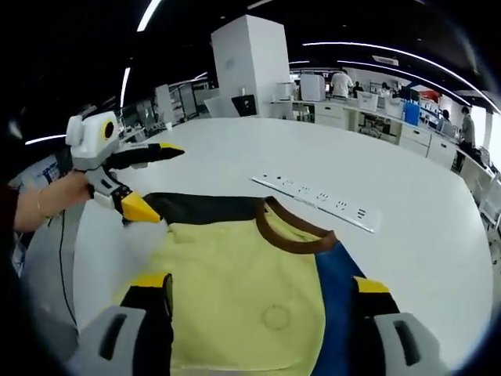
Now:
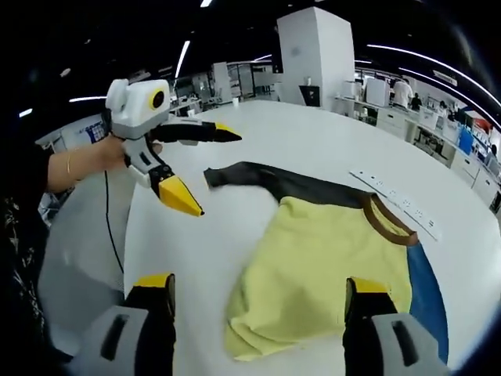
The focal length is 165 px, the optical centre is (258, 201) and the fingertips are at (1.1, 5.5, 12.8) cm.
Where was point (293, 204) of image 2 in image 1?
[177, 230]
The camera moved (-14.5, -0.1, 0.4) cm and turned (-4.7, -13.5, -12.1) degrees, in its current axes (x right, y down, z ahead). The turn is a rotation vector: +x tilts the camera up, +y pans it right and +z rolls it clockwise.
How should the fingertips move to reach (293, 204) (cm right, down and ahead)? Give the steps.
Same point in image 1: (177, 230)
Lens distortion: too large to triangulate
Depth by eye ≈ 28.8 cm
Right of the camera ≈ 6.3 cm
Down from the camera ≈ 0.5 cm
From the fingertips = (right, down, depth) − fingertips = (6.3, 0.5, 28.8) − (1.1, 5.5, 12.8) = (5.2, -5.0, 16.0) cm
Would closing now pinch that exact spot? no
